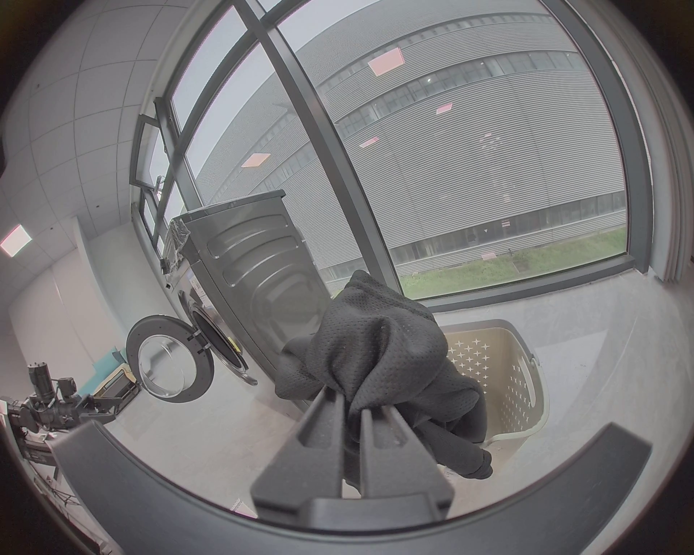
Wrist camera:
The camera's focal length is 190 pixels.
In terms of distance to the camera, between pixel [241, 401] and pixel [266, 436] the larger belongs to pixel [241, 401].
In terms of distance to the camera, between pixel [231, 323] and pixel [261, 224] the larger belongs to pixel [261, 224].
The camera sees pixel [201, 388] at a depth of 67.9 cm.
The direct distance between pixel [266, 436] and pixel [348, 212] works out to 106.6 cm.
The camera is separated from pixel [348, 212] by 81.2 cm.
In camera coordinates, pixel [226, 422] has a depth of 75.6 cm.
